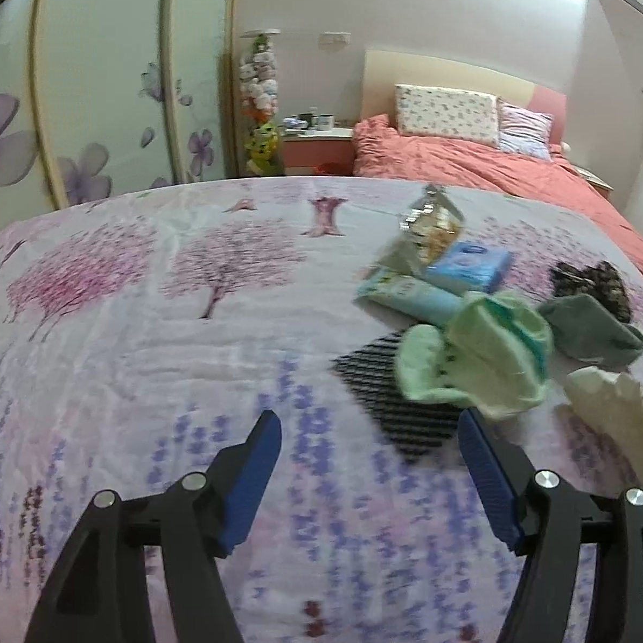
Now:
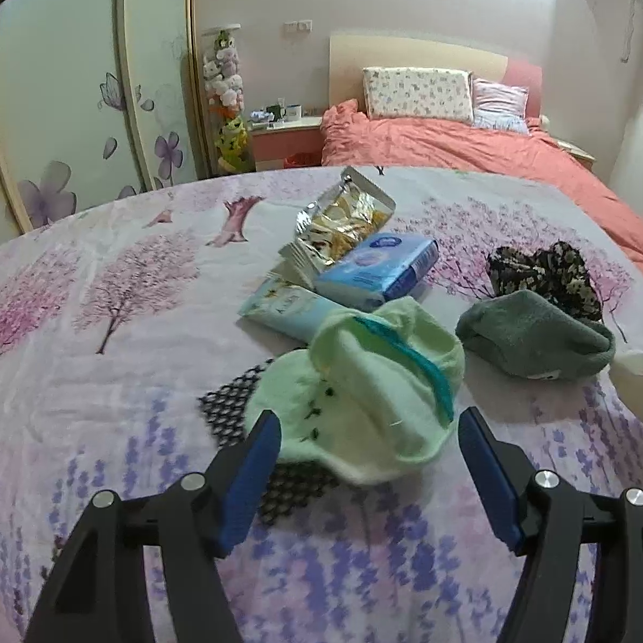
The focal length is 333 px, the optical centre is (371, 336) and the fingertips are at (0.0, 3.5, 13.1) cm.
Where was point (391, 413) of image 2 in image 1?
[517, 366]
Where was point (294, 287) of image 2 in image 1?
[407, 277]
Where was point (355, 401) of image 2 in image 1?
[484, 360]
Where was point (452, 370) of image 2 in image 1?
[545, 344]
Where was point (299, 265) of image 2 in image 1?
[409, 259]
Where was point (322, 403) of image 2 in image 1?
[446, 366]
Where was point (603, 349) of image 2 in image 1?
[635, 347]
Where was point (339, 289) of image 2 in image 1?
[448, 281]
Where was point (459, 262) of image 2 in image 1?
[521, 272]
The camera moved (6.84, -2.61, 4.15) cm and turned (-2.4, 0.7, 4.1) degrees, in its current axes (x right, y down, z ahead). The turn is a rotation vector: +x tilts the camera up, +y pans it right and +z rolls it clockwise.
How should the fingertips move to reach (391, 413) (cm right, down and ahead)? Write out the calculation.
Match in image 1: (517, 366)
Lens distortion: too large to triangulate
Estimated depth ~ 12.3 cm
Right of the camera = (x - centre x) * depth / focal length = (391 - 371) * 12.3 / 333 = 0.7 cm
Down from the camera = (y - centre y) * depth / focal length = (413 - 336) * 12.3 / 333 = 2.8 cm
Offset = (right, down, depth) - fingertips = (0.7, 2.8, 12.3) - (0.0, 3.5, 13.1) = (0.7, -0.7, -0.8) cm
Would closing now pinch that exact spot? yes
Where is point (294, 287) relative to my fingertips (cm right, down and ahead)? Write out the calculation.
Match in image 1: (407, 277)
Lens distortion: small
Corrected for the turn = (407, 277) rotated by (2.4, -0.7, -4.1) degrees = (398, 260)
Disparity in x = 398 - 294 = 104 px
Pixels from centre = 398 - 371 = 27 px
Depth = (focal length * move right - pixels from centre * move ahead) / disparity = (333 * 6.84 - 27 * 4.15) / 104 = (2277.72 - 112.05) / 104 = 2165.67 / 104 = 20.8 cm
Right of the camera = (x - centre x) * depth / focal length = (294 - 371) * 20.8 / 333 = -4.8 cm
Down from the camera = (y - centre y) * depth / focal length = (287 - 336) * 20.8 / 333 = -3.1 cm
Offset = (right, down, depth) - fingertips = (-4.8, -3.1, 20.8) - (0.0, 3.5, 13.1) = (-4.8, -6.6, 7.7) cm
Would closing now pinch that exact spot? no
